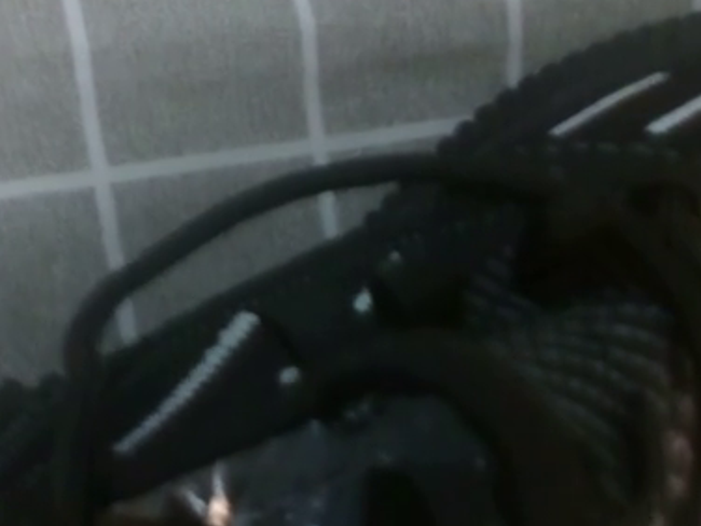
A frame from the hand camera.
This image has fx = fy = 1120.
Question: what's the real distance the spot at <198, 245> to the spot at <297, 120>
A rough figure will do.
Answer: ~3 centimetres

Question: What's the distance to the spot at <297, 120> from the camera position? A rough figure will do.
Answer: ~20 centimetres

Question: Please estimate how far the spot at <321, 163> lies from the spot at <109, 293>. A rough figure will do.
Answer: ~4 centimetres

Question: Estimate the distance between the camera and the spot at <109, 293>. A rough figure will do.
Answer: ~18 centimetres

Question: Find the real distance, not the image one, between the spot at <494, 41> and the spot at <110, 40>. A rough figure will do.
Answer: ~7 centimetres

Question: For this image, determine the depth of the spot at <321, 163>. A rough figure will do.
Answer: ~20 centimetres

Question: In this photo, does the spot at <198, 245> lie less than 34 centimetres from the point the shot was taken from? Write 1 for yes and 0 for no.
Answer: 1

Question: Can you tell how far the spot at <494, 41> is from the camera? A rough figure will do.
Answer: ~21 centimetres

